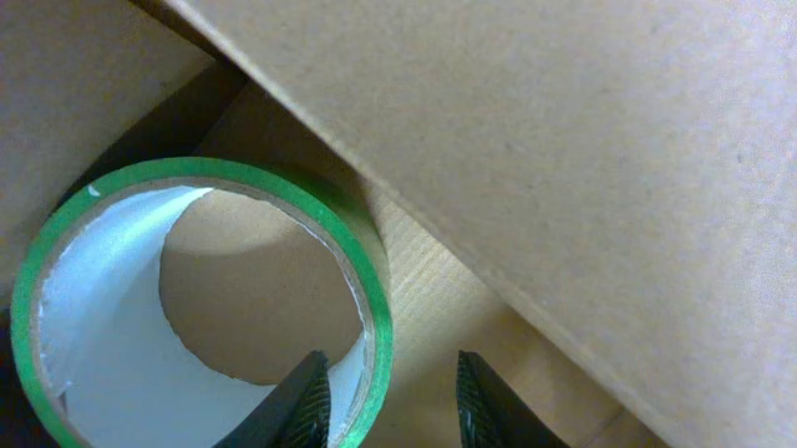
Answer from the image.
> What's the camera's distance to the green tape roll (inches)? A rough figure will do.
Its depth is about 4in.
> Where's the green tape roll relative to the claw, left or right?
From what I can see, left.
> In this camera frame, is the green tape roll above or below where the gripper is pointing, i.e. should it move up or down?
Up from the camera's view.
